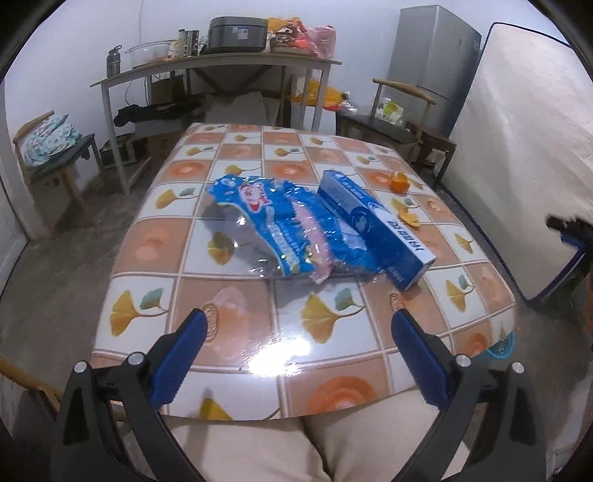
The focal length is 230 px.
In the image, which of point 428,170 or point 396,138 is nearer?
point 396,138

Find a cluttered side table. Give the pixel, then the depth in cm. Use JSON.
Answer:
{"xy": [207, 65], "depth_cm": 68.1}

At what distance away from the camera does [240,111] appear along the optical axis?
48.93 inches

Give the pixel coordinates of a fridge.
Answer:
[433, 59]

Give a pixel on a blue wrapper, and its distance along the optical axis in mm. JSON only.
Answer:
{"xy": [274, 226], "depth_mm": 245}

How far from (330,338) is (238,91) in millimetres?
1923

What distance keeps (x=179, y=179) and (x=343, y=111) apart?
176.9cm

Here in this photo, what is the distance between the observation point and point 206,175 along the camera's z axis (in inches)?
14.57

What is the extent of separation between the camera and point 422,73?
120.0cm

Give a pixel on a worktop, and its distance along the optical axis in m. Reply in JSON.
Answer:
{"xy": [229, 281], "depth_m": 0.230}

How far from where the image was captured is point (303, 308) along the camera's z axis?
8.72 inches

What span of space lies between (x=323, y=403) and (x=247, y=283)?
0.140 m

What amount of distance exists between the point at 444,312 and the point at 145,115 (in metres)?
1.447

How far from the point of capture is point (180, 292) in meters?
0.207

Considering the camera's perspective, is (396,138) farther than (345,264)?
Yes

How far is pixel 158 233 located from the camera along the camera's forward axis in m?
0.255

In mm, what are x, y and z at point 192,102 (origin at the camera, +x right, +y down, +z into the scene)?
(-635, -894, 1073)

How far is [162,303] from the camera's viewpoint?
19.3 centimetres

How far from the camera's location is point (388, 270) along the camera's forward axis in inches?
10.23

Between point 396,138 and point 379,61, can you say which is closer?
point 396,138

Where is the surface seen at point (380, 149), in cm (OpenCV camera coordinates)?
(24.7, -29.3, 59.6)
